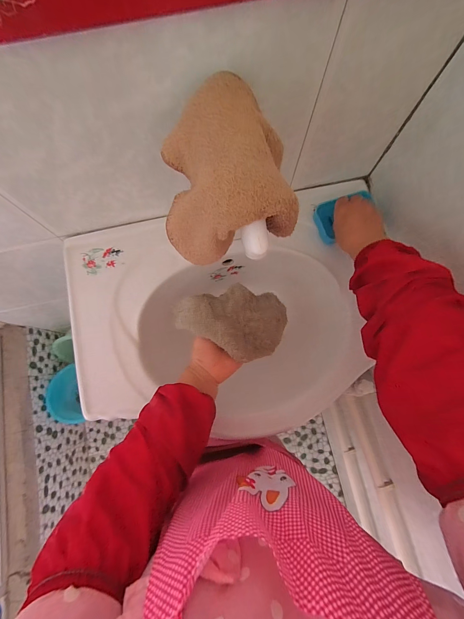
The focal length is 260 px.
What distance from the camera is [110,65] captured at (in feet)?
0.830

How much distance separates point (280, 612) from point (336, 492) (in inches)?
47.86

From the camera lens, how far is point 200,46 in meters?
0.258

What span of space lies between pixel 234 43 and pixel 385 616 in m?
0.470

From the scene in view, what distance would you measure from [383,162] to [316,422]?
107.1cm

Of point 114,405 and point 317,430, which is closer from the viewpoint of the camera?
point 114,405

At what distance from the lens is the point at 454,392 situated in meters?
0.216

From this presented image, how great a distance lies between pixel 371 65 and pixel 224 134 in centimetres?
24.6

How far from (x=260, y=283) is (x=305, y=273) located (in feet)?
0.325

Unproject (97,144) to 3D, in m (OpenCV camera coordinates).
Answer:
(-0.170, -0.208, 0.331)

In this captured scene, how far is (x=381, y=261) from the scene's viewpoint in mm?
334

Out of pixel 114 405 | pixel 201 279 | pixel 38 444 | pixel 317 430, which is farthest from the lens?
pixel 317 430

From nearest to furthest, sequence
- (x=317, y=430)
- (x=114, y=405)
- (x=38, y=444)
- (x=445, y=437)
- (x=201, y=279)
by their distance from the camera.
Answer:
(x=445, y=437)
(x=114, y=405)
(x=201, y=279)
(x=38, y=444)
(x=317, y=430)

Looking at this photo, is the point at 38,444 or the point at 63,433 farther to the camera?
the point at 63,433

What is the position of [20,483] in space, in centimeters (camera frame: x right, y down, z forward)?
(-67.5, 55.6, 84.0)

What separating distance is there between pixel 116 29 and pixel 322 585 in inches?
17.99

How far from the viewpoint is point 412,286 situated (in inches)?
11.69

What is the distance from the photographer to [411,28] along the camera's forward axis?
0.922 ft

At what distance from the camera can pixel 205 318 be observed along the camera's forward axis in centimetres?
38.8

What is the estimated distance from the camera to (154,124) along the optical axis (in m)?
0.327

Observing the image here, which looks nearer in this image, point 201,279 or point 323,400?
point 323,400

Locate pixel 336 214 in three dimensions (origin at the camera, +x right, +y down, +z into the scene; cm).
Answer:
(17.1, -15.6, 43.0)

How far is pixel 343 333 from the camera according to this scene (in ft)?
1.627
